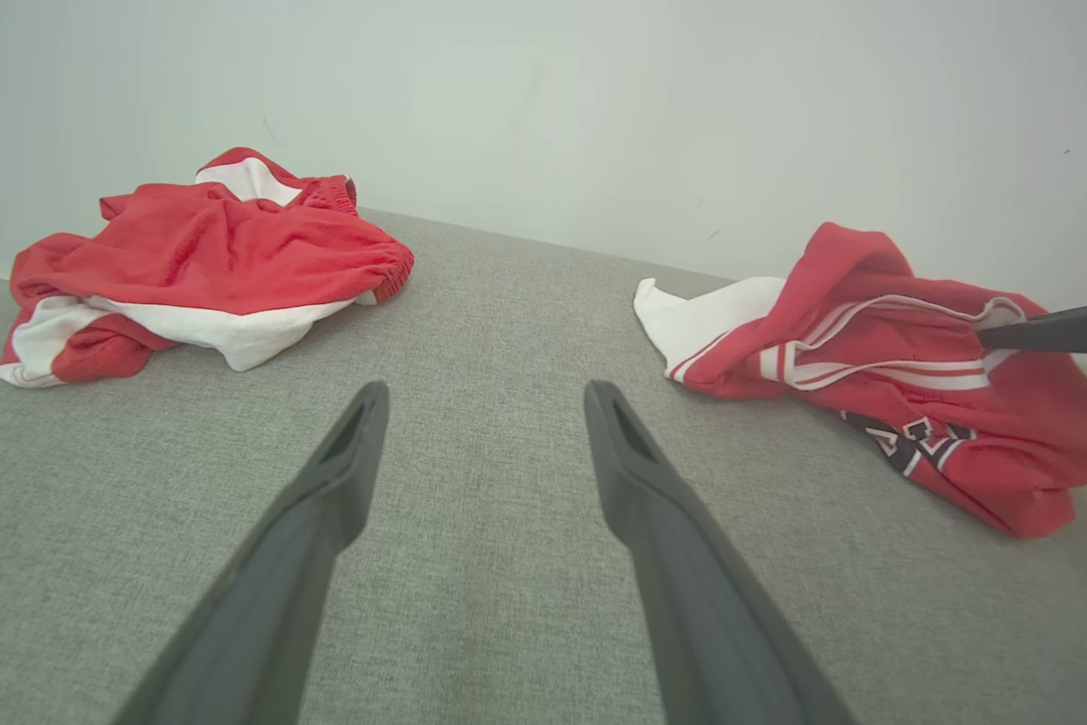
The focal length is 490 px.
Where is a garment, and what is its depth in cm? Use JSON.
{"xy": [226, 258], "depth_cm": 29.0}
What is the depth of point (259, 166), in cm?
37.5
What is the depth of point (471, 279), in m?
0.355
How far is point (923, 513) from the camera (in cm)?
24.2
